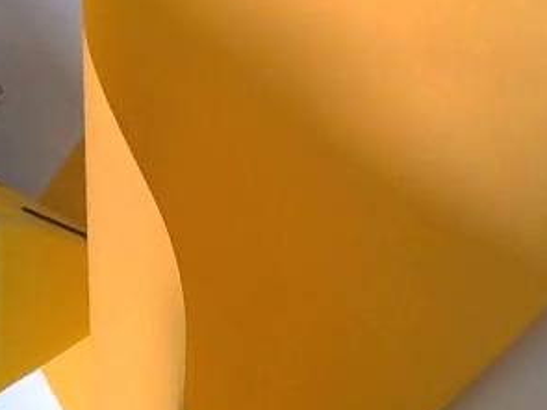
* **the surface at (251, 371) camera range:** 12.9 centimetres.
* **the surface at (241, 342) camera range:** 13.1 centimetres.
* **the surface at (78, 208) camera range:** 16.4 centimetres.
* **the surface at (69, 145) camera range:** 16.8 centimetres.
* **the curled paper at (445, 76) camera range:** 11.8 centimetres.
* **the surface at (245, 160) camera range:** 13.4 centimetres.
